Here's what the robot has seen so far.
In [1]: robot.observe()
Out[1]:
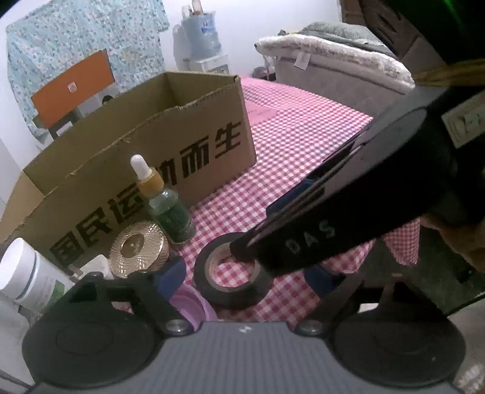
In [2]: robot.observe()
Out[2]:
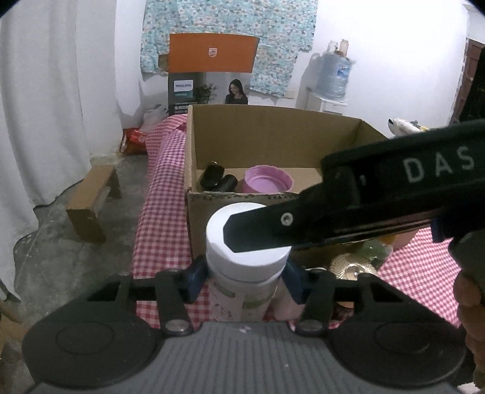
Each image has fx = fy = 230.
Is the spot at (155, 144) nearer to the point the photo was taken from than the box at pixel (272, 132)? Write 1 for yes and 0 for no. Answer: 0
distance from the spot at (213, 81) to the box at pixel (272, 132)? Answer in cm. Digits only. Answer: 88.7
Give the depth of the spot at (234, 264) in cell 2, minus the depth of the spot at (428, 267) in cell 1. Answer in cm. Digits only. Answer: -45.3
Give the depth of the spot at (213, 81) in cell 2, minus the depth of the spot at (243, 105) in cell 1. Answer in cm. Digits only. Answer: 83.2
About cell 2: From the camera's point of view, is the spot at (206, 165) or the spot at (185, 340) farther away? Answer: spot at (206, 165)
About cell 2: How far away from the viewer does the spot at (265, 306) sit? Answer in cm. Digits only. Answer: 13.6
